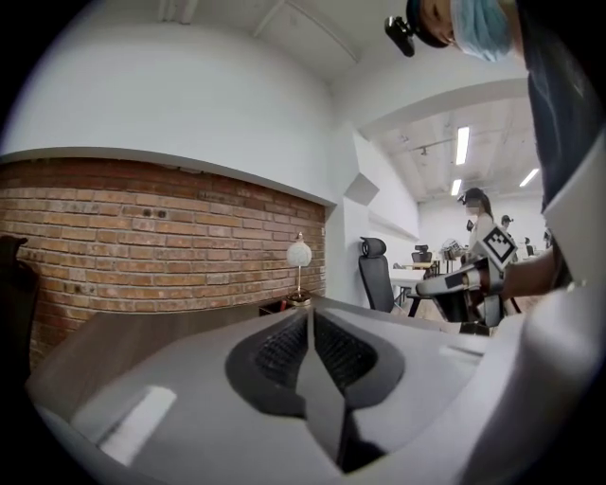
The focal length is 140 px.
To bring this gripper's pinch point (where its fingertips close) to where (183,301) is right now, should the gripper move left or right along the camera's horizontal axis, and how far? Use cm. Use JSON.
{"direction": "left", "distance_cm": 56.2}

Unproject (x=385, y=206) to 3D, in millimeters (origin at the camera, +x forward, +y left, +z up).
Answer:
(1882, -1182, 503)

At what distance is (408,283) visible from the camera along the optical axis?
1238mm

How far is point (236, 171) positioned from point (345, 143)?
2.999 feet

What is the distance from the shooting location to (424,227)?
13.421ft

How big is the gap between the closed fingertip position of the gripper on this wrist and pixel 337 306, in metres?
0.69

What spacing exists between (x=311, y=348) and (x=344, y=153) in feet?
4.11

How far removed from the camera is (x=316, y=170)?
0.95m

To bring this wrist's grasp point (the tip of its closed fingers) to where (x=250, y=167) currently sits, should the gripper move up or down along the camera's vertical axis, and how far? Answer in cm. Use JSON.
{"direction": "up", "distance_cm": 41.4}

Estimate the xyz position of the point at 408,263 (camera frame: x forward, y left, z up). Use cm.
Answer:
(319.3, -269.3, -60.6)

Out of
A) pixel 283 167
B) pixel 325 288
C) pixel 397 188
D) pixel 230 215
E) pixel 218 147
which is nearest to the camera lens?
pixel 218 147

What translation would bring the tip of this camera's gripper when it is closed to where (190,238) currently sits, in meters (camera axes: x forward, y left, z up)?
(0.446, 0.534, 0.064)

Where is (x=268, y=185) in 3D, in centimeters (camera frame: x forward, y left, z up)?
(76.0, 20.4, 31.3)

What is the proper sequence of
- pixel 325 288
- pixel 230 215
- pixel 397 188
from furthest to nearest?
pixel 397 188
pixel 325 288
pixel 230 215

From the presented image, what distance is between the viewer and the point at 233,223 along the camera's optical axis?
2.291ft

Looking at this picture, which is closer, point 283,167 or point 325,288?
point 283,167

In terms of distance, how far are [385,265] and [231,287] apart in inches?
47.79

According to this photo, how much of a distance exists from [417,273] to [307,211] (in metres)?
1.61

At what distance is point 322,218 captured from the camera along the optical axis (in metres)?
1.16

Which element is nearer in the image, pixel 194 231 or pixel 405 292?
pixel 194 231

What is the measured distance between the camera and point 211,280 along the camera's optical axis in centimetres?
60.3

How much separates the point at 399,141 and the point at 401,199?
3.896ft

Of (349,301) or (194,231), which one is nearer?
(194,231)

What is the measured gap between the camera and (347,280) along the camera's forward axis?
101.0 centimetres

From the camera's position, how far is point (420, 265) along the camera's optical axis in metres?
2.84

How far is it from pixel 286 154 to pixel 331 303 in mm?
912

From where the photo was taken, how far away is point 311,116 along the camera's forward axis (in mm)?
967
